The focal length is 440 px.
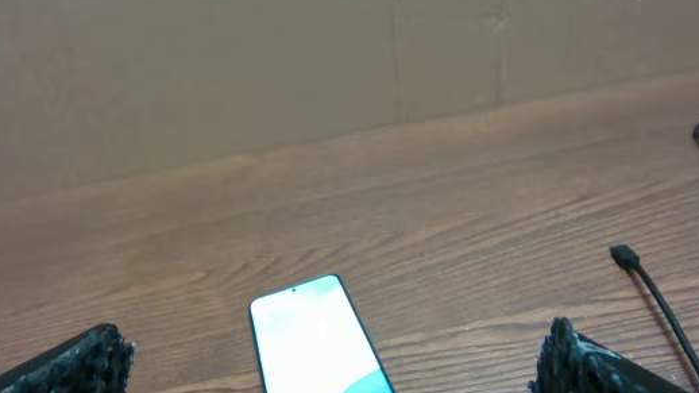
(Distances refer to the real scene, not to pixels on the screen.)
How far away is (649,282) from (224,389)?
30.3 cm

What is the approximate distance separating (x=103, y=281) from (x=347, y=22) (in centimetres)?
41.3

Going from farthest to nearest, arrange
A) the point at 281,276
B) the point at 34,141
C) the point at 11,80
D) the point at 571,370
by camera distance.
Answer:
the point at 34,141 > the point at 11,80 > the point at 281,276 > the point at 571,370

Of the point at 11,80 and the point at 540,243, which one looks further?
the point at 11,80

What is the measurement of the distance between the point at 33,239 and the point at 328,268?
37.1 cm

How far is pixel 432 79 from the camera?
61.3cm

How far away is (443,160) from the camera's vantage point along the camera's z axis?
0.522 meters

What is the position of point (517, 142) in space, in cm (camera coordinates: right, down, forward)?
(20.3, -6.5, 53.3)

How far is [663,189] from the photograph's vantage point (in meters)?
0.411

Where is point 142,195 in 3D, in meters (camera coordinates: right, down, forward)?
(-0.268, -0.002, 0.559)

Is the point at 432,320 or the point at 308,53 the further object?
the point at 308,53

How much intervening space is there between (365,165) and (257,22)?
8.91 inches

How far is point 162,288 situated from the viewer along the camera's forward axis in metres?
0.391

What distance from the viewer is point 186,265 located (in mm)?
416

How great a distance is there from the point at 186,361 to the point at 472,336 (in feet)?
0.671

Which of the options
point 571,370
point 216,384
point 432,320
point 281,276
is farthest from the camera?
point 281,276

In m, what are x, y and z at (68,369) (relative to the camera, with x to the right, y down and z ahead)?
(-0.051, 0.031, 0.077)

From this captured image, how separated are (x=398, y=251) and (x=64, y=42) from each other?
1.576 ft

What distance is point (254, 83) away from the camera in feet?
1.907

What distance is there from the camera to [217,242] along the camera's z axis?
0.442m

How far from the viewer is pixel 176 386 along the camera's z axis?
29.8 centimetres

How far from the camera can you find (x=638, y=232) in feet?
1.198

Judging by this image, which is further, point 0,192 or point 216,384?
point 0,192
